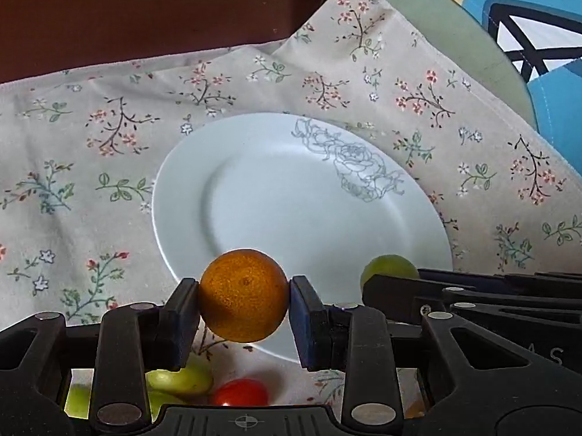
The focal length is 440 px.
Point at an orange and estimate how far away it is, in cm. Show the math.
Pixel: (245, 289)
Edge pixels: (243, 249), (243, 342)
Span in pixels = 342 - 249 = 93 px
True span: about 3.2 cm
Depth = focal length * true span / span in pixels = 440 * 3.2 / 93 = 15.1 cm
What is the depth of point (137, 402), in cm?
6.5
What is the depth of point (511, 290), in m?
0.162
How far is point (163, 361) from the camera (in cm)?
10.2
